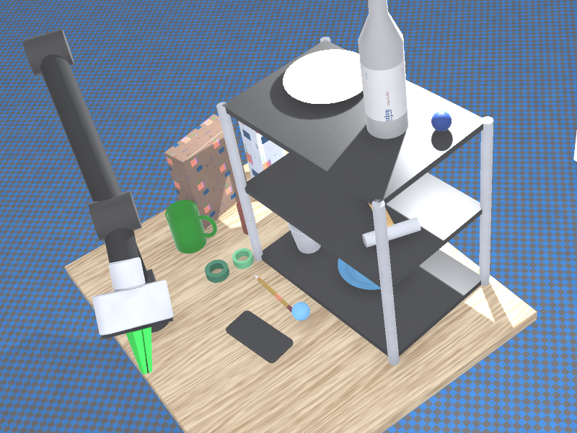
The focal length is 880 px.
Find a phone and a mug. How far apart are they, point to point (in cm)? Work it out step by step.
Phone: at (259, 336), depth ~ 186.7 cm
Mug: at (187, 226), depth ~ 202.3 cm
Offset in the image plane ~ 28.6 cm
Depth offset = 202.3 - 186.7 = 15.6 cm
Straight-line distance = sqrt(offset in the image plane**2 + depth offset**2) = sqrt(28.6**2 + 15.6**2) = 32.6 cm
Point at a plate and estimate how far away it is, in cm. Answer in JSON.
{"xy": [324, 76], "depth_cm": 174.4}
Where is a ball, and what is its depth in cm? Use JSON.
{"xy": [441, 121], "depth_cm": 155.8}
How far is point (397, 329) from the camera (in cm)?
182.2
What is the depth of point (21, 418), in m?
2.96
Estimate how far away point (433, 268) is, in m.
1.93
